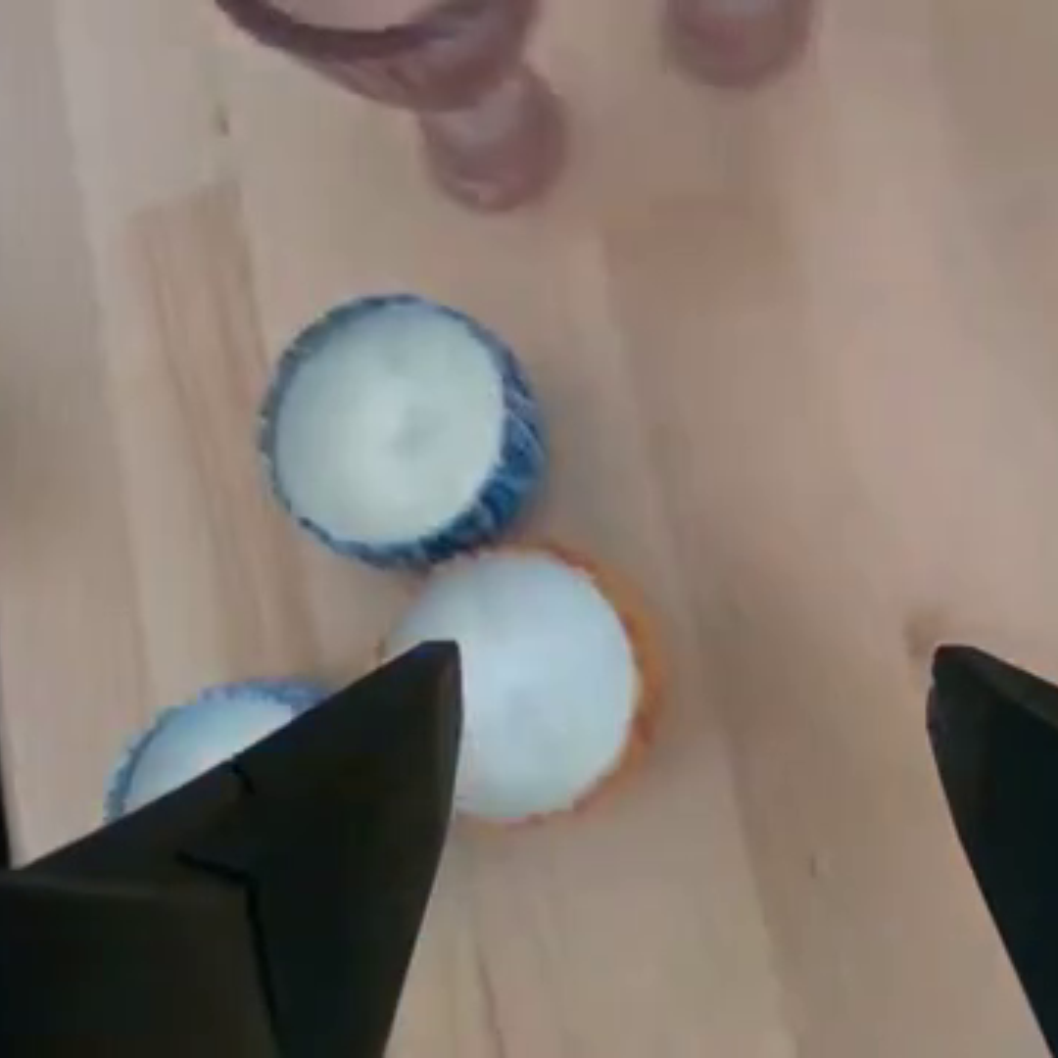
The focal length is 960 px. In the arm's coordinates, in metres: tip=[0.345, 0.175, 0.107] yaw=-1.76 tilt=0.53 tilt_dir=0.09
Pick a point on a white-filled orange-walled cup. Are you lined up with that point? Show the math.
White-filled orange-walled cup: pixel (536, 683)
Going straight down, the gripper lands at: (741, 680)
Offset right in the image ≈ -0.042 m
Offset up in the image ≈ -0.001 m
Image right, in the arm's axes = (cos(yaw), sin(yaw)) = (cos(-1.76), sin(-1.76)) = (-0.188, -0.982)
Image up, in the arm's axes = (-sin(yaw), cos(yaw)) = (0.982, -0.188)
Move = offset right · image right + offset up · image up = -0.042 · (-0.188, -0.982) + (-0.001) · (0.982, -0.188) = (0.007, 0.041) m
Goal = tip + move = (0.345, 0.175) + (0.007, 0.041) = (0.352, 0.216) m
Length of the move = √(0.007² + 0.041²) = 0.042 m
Lined up (within 0.02 m)? 0.042 ≥ 0.02, so no
